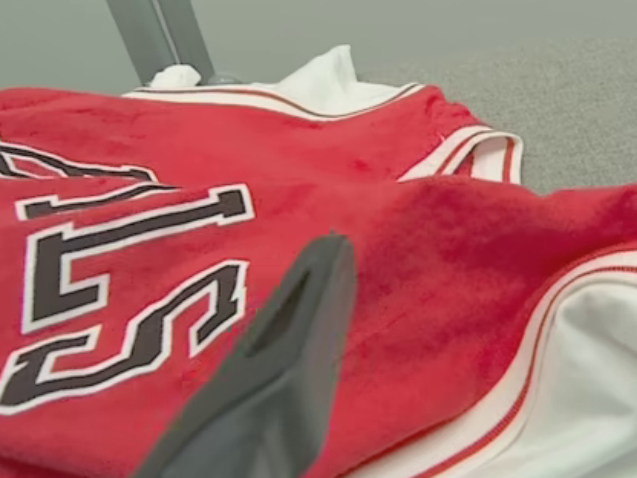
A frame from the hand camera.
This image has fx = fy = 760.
Is it the case that point (369, 124) is closer to the camera than point (270, 60)? Write 1 for yes and 0 for no.

1

What is the depth value of point (144, 147) (millimeters)? No need to be exact.

318 millimetres

Does the camera see point (593, 392) from a shorter distance than point (104, 304)? Write 1 for yes and 0 for no.

1

What distance separates point (111, 458) from the camera (millimeters)? No need to be exact.

190 millimetres

What is the distance between the camera and point (144, 379) (millimeters)? No need to be exact.

207 millimetres

Distance, point (111, 458) to point (144, 379) (millimeters)? No need to be exact.

23 millimetres

Give an estimate of the distance between point (593, 392) and point (144, 147). (in millimeters) No need to be exact.

204 millimetres

